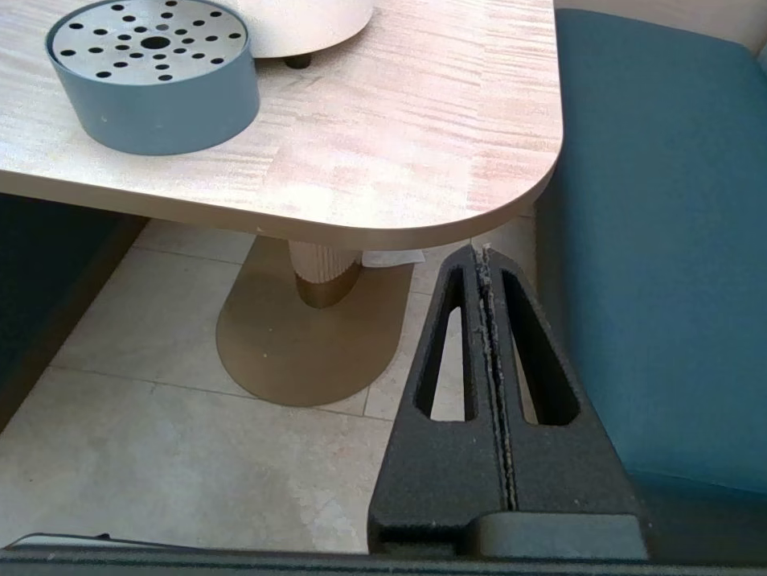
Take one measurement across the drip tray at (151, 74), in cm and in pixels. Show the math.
Physical size ≈ 11.2 cm
Opposite edges: (65, 92), (252, 55)
Apparent size = √((252 - 65)² + (92 - 55)²) = 191 px
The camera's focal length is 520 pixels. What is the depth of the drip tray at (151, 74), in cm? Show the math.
Depth = focal length × physical size / apparent size = 520 × 11.2 / 191 = 30.5 cm
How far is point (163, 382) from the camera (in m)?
1.012
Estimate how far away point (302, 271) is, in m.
1.116
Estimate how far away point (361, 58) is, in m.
0.447
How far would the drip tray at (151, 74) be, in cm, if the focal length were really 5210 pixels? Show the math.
Depth = focal length × physical size / apparent size = 5210 × 11.2 / 191 = 305.5 cm
